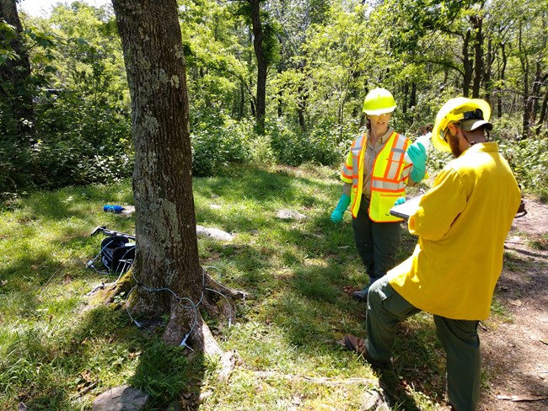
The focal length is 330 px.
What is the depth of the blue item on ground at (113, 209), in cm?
580.1
